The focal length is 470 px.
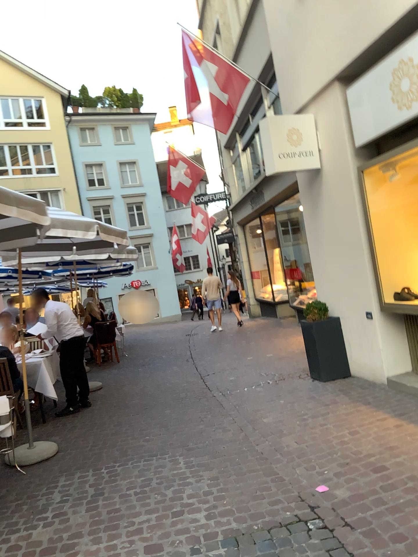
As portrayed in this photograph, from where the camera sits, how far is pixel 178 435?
427cm

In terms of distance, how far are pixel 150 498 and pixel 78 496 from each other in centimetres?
57

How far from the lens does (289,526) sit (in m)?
2.56

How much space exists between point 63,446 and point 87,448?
0.32 m

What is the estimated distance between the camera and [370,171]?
15.1 feet

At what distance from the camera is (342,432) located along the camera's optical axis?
3.71 m

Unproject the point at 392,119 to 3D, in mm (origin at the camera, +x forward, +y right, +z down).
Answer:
(3887, 1535, -1276)

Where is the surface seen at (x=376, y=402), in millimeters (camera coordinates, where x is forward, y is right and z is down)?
(4270, 1546, 1193)

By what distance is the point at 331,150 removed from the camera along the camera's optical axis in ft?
16.4

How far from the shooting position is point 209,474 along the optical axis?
3.35m

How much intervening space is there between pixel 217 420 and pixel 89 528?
6.26 feet

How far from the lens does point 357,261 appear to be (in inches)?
186

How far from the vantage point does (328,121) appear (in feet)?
16.4

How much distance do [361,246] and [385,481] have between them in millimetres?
2377

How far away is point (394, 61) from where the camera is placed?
3.81 metres

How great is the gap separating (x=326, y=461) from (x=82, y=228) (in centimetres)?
256

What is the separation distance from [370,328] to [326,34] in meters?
3.03

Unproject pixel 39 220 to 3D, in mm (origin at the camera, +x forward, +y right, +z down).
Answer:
(2498, -905, -283)
